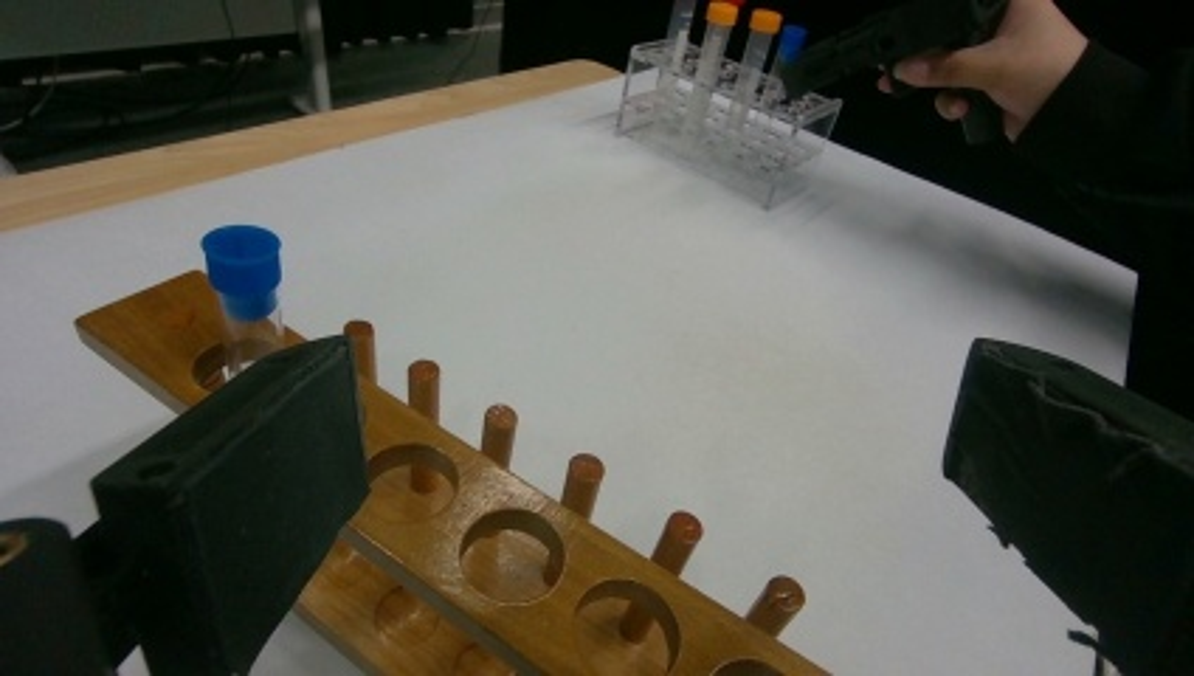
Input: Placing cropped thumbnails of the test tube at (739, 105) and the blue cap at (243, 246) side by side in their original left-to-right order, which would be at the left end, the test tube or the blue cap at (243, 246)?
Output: the blue cap
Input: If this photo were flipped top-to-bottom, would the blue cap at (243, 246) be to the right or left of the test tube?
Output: left
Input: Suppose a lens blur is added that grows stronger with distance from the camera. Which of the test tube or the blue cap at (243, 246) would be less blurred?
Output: the blue cap
